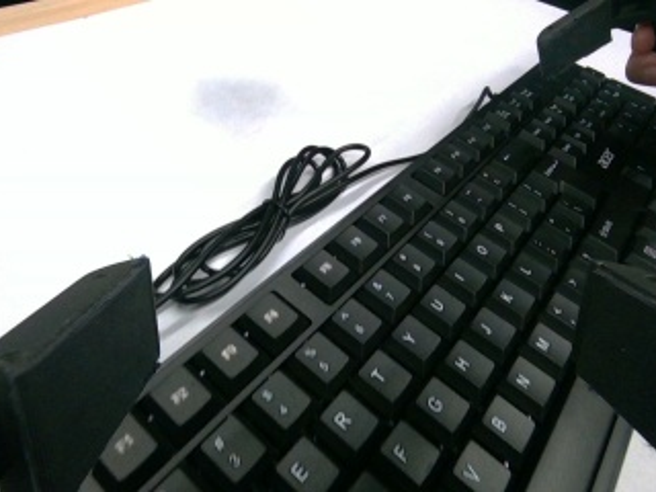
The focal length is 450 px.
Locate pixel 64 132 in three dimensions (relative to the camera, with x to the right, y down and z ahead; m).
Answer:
(-0.141, -0.061, 0.236)

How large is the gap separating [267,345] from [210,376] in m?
0.020

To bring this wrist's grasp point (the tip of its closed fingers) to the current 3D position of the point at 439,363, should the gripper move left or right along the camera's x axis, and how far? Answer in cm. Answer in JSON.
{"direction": "right", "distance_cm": 2.9}

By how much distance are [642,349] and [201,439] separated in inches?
4.31

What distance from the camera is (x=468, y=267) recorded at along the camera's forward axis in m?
0.180

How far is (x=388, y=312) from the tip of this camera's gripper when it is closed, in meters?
0.052

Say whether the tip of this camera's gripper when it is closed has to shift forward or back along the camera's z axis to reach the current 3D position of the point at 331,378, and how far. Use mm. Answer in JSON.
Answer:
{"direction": "forward", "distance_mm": 26}

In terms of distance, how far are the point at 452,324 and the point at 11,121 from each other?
247mm

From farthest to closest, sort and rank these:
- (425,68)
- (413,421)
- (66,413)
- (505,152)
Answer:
(425,68)
(505,152)
(413,421)
(66,413)

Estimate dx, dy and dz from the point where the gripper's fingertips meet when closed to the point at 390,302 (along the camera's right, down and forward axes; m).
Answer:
(0.014, 0.013, 0.049)

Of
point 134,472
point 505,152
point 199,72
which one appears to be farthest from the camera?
point 199,72

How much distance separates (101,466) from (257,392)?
4.5cm

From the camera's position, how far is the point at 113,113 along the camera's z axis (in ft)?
0.832

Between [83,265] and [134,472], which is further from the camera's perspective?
[83,265]

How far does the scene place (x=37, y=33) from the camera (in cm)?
30.5

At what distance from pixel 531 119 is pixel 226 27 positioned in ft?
0.768

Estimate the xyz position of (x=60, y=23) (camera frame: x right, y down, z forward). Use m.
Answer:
(-0.194, -0.161, 0.319)

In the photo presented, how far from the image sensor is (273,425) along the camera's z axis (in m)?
0.129

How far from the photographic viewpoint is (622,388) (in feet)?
0.250

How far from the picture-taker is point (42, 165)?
0.217 meters

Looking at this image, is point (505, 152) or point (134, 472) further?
point (505, 152)

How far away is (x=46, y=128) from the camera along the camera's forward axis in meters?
0.237

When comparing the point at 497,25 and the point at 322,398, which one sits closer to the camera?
the point at 322,398

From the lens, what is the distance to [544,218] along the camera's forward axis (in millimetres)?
211

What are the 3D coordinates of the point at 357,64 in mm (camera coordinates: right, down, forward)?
(22, -132, 323)

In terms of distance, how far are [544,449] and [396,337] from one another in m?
0.056

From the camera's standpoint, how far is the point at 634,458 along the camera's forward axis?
6.09 inches
